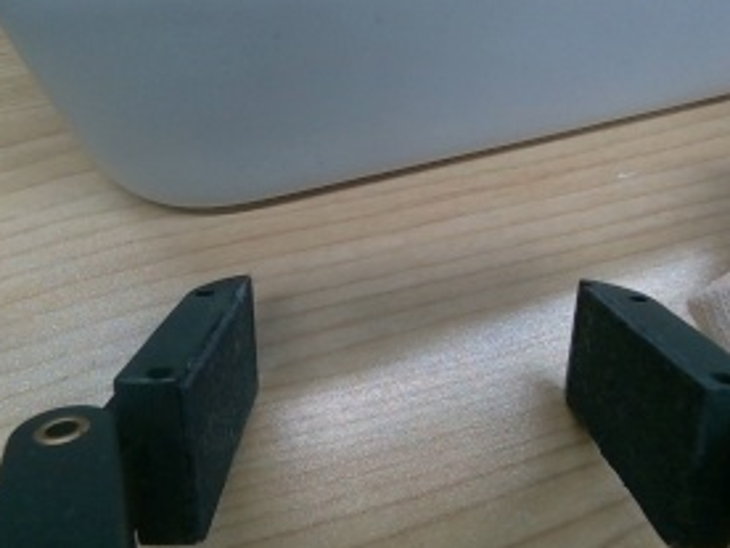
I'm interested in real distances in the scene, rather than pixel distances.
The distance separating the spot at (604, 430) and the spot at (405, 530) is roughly four centimetres.
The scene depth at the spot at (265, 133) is eleven centimetres.
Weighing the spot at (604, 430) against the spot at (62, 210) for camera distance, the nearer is the spot at (604, 430).
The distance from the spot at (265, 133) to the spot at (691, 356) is eight centimetres.
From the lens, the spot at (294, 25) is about nine centimetres away.
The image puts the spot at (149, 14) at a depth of eight centimetres.
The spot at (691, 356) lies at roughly seven centimetres from the camera.
